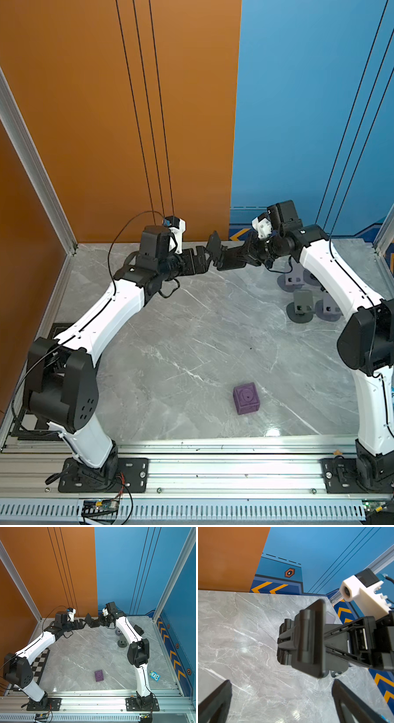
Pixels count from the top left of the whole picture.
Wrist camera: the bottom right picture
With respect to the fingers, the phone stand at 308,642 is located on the right.
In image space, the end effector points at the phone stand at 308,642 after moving up.
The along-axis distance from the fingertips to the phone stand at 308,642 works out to 21 mm.
